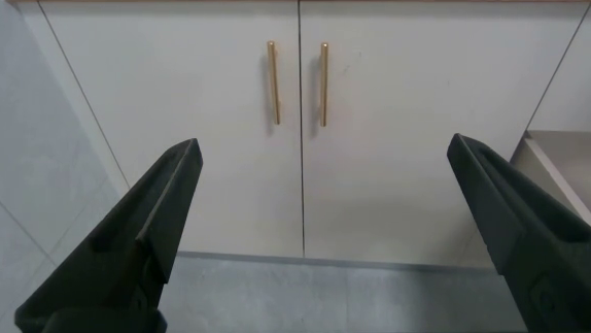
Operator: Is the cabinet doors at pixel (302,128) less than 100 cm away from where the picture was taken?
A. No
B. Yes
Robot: B.
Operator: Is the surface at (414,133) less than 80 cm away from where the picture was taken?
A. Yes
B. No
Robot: A.
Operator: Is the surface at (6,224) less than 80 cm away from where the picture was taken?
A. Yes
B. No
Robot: A.
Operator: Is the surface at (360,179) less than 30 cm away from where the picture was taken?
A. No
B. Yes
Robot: A.
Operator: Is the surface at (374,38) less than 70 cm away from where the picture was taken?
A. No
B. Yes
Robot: B.
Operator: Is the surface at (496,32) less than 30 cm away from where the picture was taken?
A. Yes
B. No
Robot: B.
